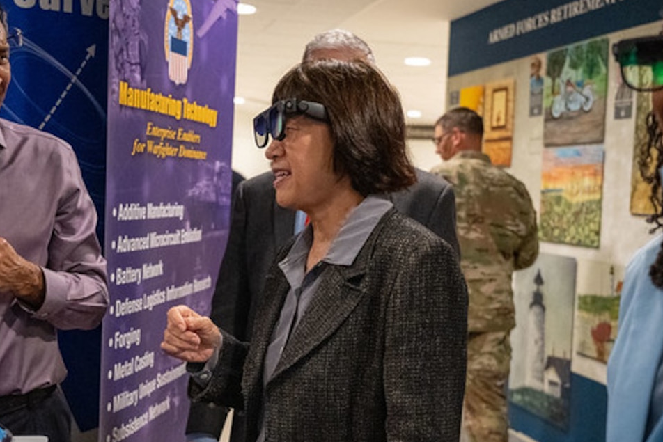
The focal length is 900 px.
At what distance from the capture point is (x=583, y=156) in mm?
5362

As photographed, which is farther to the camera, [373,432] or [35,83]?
[35,83]

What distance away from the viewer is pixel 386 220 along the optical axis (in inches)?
63.1

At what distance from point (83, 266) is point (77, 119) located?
2.30 feet

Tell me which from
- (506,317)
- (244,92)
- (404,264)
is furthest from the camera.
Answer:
(244,92)

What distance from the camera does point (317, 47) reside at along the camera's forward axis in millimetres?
2565

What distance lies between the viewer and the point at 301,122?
167 centimetres

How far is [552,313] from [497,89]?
1850mm

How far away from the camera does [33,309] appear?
1.83 meters

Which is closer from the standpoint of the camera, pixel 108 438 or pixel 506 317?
pixel 108 438

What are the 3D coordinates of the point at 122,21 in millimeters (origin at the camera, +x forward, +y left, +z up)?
(2345, 534, 509)

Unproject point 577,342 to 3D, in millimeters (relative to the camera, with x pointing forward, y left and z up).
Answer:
(5322, -1465, -721)

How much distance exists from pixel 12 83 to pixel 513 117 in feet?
14.7

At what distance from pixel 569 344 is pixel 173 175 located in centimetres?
340

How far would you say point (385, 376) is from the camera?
145 cm

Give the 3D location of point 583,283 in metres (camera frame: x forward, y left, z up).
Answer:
(5.31, -1.50, -0.37)

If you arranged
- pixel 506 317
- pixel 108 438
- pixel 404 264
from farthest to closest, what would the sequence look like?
pixel 506 317, pixel 108 438, pixel 404 264

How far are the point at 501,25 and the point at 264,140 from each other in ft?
17.2

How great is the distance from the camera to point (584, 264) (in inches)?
210

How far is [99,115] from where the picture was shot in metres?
2.62

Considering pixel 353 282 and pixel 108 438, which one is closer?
pixel 353 282

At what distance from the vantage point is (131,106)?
2.41m

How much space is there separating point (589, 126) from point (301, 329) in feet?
13.6
